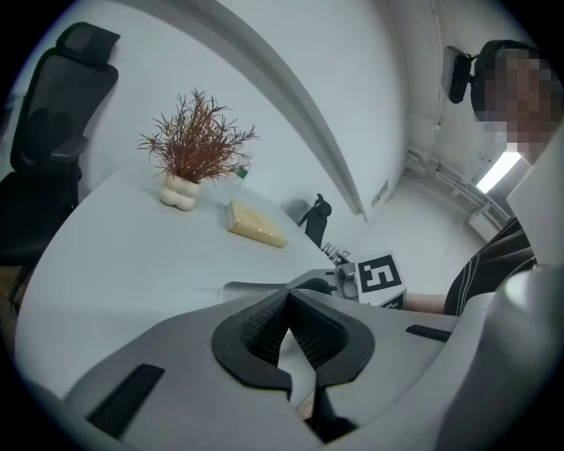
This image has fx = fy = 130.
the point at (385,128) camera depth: 116.0 centimetres
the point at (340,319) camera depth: 6.0 centimetres
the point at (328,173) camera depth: 134.9 centimetres
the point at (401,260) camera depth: 223.9 centimetres
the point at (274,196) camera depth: 116.2 centimetres
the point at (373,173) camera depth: 158.3 centimetres
